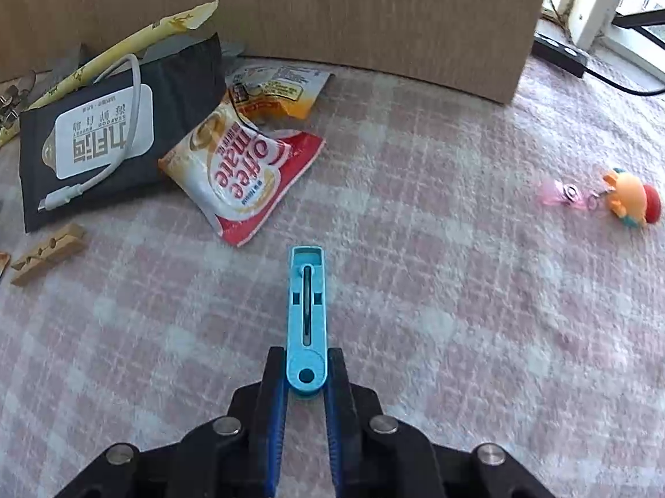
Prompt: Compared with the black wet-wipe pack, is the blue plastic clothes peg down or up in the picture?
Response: Down

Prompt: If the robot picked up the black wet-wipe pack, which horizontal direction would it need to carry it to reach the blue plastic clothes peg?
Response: Right

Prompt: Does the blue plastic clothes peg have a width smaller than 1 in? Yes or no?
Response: Yes

